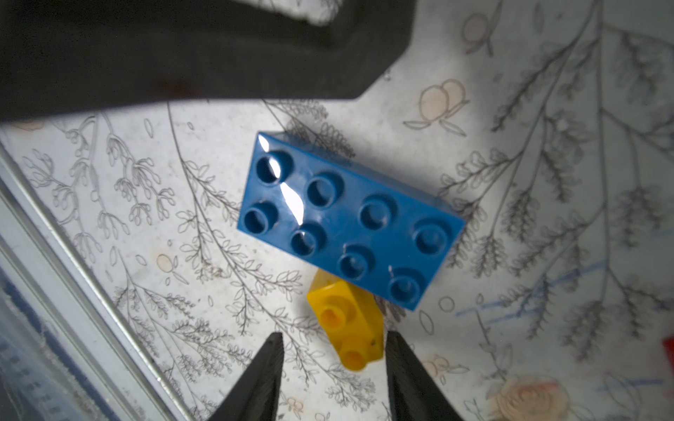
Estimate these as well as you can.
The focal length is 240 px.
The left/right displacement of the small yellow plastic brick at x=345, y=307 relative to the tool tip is 0.3 centimetres right.
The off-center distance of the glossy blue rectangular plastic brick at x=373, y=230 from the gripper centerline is 1.0 centimetres right.
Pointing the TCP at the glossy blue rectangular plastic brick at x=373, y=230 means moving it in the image up.
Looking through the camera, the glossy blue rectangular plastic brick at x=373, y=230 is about 6.6 centimetres away.
